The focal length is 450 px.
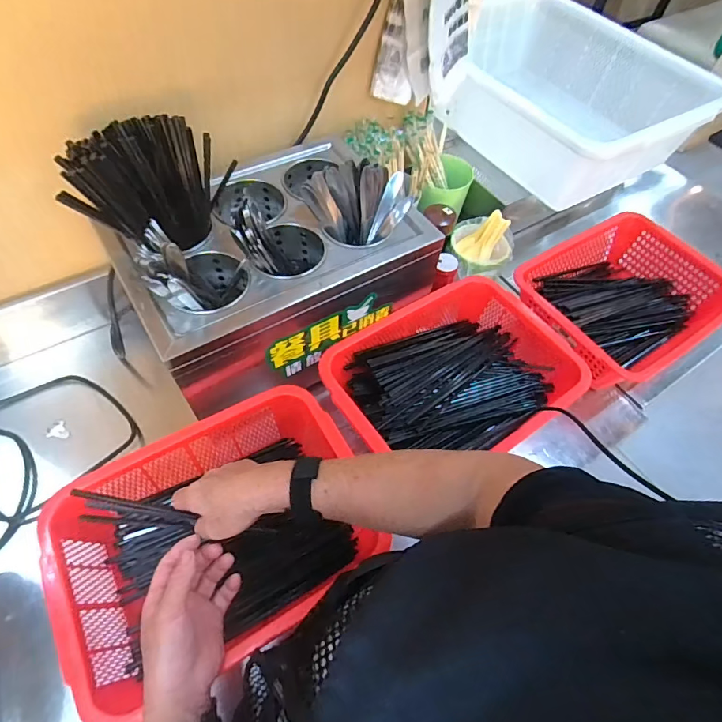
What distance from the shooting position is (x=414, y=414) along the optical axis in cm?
63.9

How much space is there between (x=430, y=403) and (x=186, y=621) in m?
0.398

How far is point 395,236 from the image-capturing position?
0.617 meters

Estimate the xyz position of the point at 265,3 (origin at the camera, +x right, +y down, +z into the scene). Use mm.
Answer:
(-121, -459, 580)

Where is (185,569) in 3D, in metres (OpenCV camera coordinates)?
(-0.169, 0.202, 0.431)

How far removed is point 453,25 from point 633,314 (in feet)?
1.912

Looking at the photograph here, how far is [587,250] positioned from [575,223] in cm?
33.5

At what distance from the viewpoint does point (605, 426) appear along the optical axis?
0.701m

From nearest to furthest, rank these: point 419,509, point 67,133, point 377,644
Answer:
point 377,644
point 419,509
point 67,133

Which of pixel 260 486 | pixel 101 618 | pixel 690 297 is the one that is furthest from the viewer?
pixel 690 297

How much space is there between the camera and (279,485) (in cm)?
43.2

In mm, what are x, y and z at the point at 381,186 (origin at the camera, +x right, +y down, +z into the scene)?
(30, -243, 623)

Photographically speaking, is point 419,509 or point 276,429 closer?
point 419,509

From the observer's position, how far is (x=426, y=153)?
31.83 inches

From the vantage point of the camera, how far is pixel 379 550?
0.498 meters

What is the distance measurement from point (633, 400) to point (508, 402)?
0.237 metres

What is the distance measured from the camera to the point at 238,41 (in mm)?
599

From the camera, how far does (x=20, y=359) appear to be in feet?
2.366

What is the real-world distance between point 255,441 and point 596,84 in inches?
42.35

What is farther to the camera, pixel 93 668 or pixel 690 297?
pixel 690 297

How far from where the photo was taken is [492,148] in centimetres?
88.2

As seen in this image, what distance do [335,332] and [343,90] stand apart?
0.419m
